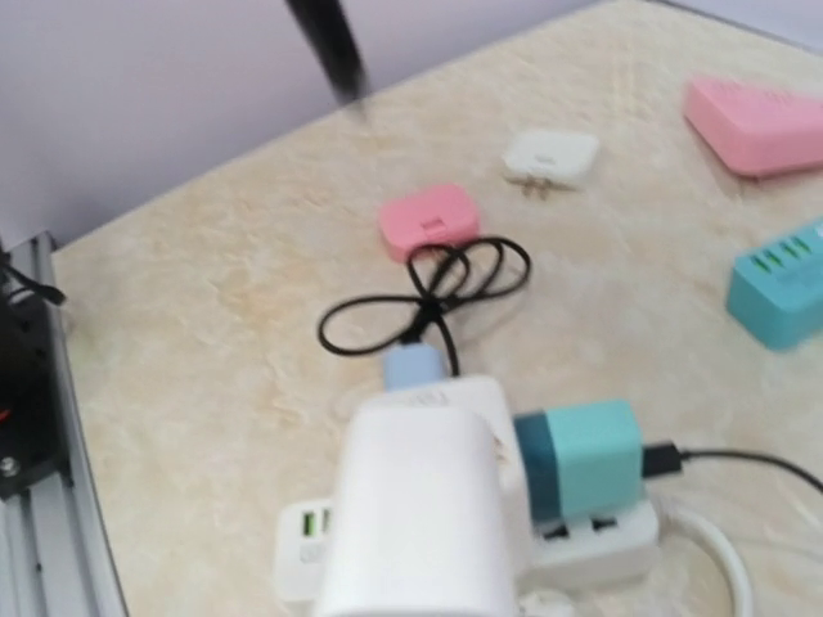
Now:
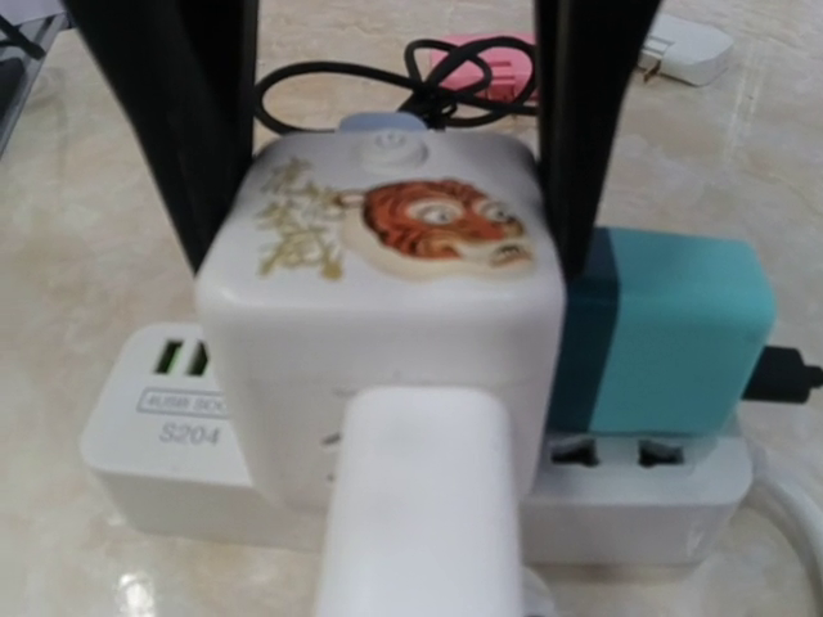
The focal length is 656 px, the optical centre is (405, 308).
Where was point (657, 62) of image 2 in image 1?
[545, 179]
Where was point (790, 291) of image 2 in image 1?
[676, 349]
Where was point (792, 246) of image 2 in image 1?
[672, 313]
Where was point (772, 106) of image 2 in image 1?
[638, 189]
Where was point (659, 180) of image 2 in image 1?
[571, 288]
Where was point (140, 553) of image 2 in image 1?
out of view
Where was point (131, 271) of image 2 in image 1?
[238, 464]
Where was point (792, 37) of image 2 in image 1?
[643, 108]
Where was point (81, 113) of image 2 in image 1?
[121, 337]
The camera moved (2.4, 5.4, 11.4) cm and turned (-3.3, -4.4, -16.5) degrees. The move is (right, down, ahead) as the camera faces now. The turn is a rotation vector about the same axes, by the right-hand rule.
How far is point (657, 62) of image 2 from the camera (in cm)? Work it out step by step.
Match in image 1: (545, 179)
Lens distortion: too large to triangulate
Depth by eye ≈ 33.1 cm
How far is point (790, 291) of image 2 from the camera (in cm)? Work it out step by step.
Match in image 1: (676, 349)
Lens distortion: too large to triangulate
Depth by eye ≈ 21.4 cm
